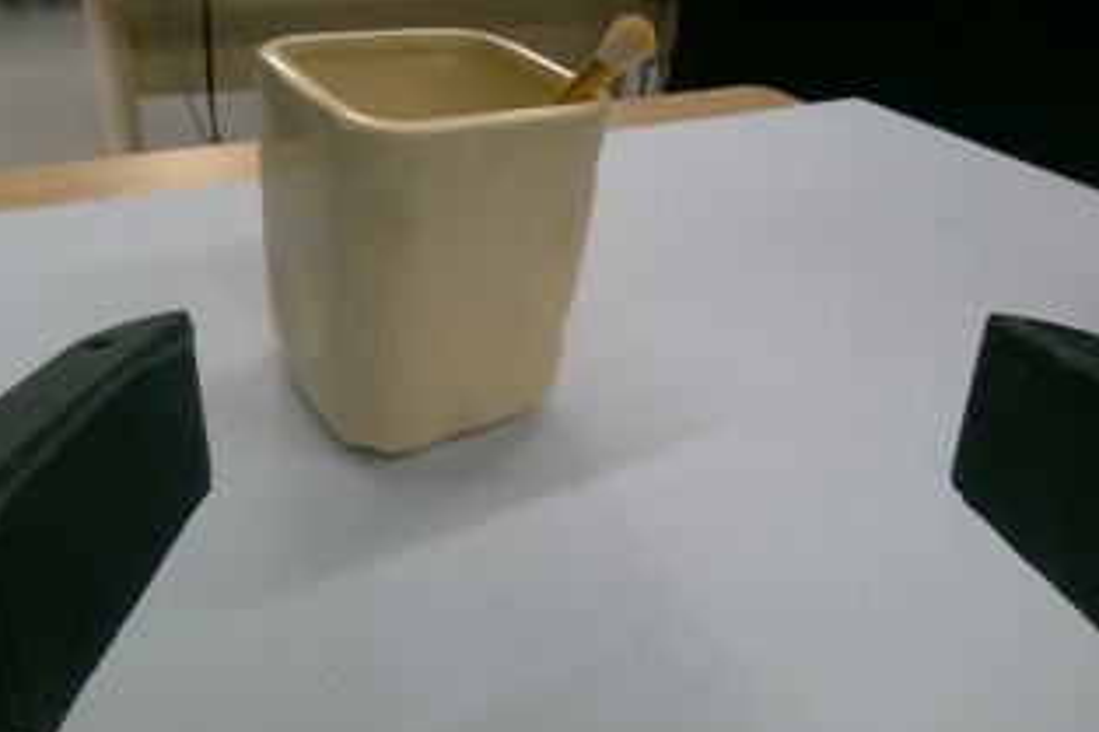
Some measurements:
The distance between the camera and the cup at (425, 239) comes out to 19.3 cm.
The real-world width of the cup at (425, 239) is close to 9.7 cm.
